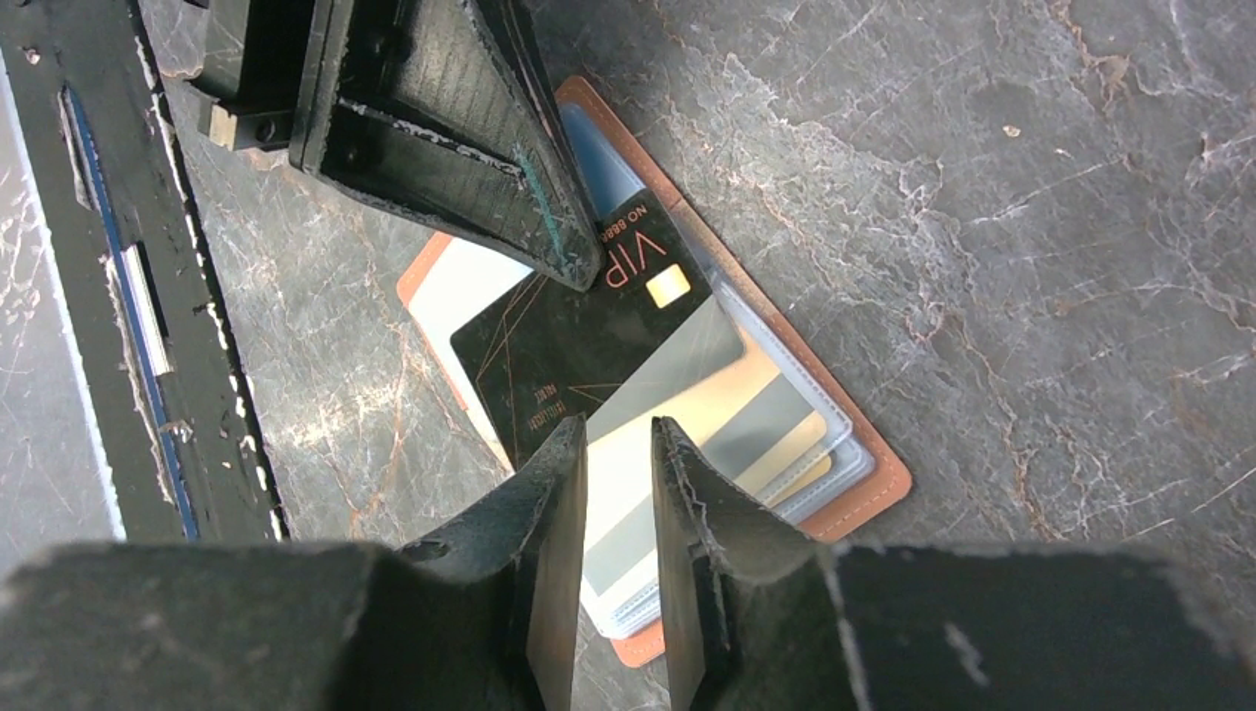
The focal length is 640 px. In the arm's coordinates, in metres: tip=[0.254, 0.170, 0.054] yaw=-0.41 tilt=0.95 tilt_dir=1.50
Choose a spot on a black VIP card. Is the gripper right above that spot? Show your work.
Black VIP card: pixel (556, 344)
Where the gripper would land: (686, 411)
Offset right in the image ≈ -0.036 m
Offset up in the image ≈ 0.020 m
Image right, in the arm's axes = (cos(yaw), sin(yaw)) = (cos(-0.41), sin(-0.41)) = (0.917, -0.399)
Image up, in the arm's axes = (-sin(yaw), cos(yaw)) = (0.399, 0.917)
Move = offset right × image right + offset up × image up = -0.036 × (0.917, -0.399) + 0.020 × (0.399, 0.917) = (-0.025, 0.033) m
Target = tip + move = (0.254, 0.170) + (-0.025, 0.033) = (0.229, 0.203) m
Distance to move = √((-0.025)² + 0.033²) = 0.041 m
Lined up (within 0.02 m)? 0.041 ≥ 0.02, so no
